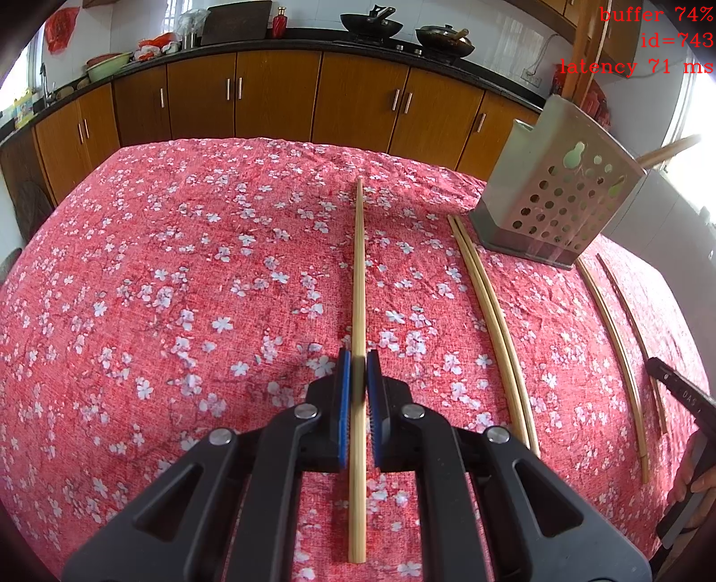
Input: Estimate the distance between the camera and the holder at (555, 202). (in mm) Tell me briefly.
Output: Maybe 169 mm.
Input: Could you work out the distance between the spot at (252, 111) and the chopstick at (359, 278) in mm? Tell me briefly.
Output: The distance is about 1261 mm.
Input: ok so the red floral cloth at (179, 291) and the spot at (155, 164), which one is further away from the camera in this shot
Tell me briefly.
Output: Probably the spot at (155, 164).
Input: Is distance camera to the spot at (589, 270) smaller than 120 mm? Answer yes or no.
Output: No.
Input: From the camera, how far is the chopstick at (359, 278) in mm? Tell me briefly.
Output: It's 160 mm away.
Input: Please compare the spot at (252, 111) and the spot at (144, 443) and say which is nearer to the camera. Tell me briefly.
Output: The spot at (144, 443) is in front.
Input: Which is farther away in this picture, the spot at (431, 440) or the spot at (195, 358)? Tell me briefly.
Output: The spot at (195, 358), by depth.
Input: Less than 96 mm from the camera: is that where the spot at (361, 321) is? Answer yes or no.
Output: No.
